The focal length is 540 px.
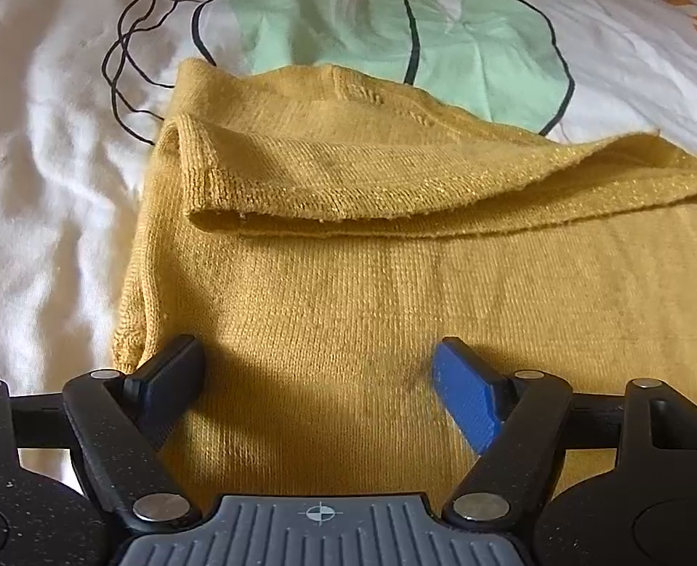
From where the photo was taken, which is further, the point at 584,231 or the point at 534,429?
the point at 584,231

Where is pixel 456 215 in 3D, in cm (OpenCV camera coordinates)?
(3.8, -2.3, 18.7)

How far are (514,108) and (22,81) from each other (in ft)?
0.800

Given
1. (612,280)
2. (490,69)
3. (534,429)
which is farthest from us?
(490,69)

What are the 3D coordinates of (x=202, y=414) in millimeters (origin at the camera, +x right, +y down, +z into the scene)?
(-37, 34, 134)

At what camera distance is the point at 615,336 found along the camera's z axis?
0.174m

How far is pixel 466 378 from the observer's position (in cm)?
12.0

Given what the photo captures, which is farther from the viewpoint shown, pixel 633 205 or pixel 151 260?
pixel 633 205

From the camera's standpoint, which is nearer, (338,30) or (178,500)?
(178,500)

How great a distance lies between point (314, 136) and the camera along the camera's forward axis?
20.9 cm

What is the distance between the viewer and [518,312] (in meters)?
0.173

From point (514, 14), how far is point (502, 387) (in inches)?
12.49

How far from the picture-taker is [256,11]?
279 mm

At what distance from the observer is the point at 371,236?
6.96 inches

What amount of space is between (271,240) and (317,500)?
0.364 feet

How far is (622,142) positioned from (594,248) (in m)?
0.055

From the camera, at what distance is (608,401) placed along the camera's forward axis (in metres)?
0.096

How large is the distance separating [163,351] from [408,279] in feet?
0.264

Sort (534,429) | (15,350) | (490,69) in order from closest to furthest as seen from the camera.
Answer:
(534,429)
(15,350)
(490,69)

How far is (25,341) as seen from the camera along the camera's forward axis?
5.34 inches

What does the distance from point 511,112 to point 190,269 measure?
0.192 m

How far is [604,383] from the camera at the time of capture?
16.1cm

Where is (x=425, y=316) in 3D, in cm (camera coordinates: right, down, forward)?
(2.3, 1.0, 16.4)
